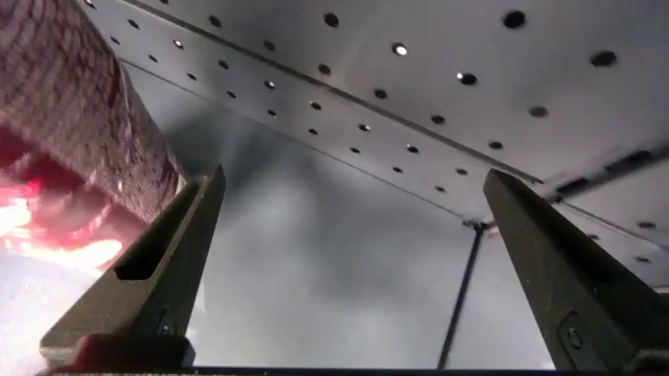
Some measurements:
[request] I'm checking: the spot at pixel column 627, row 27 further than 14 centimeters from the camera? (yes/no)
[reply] no
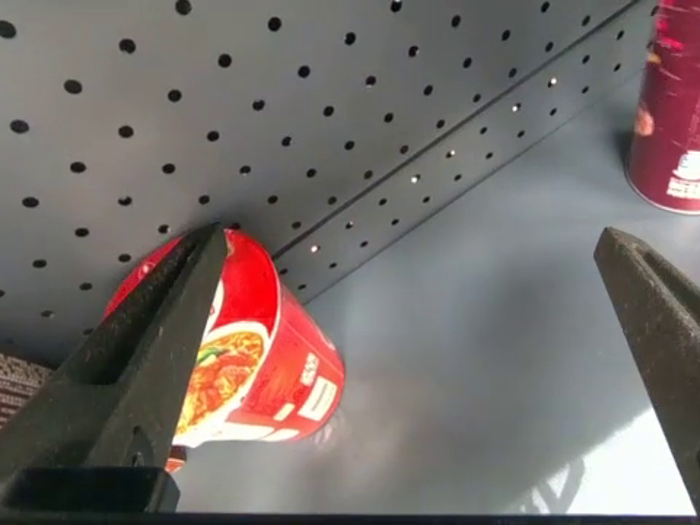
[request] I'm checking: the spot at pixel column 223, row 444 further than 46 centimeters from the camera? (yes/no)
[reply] no
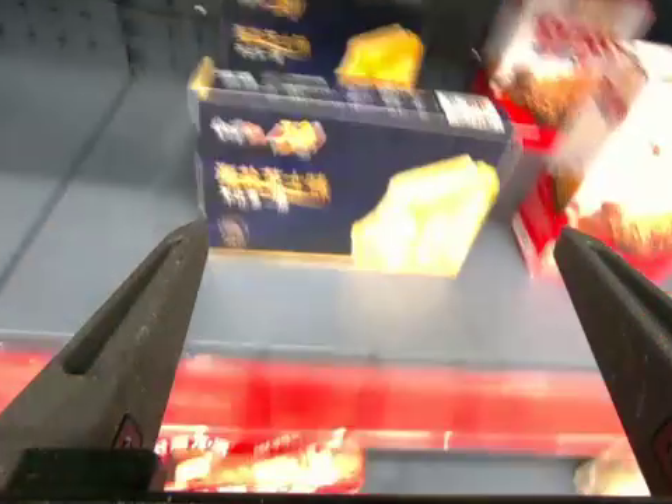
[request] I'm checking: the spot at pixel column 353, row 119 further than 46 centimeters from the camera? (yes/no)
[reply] no
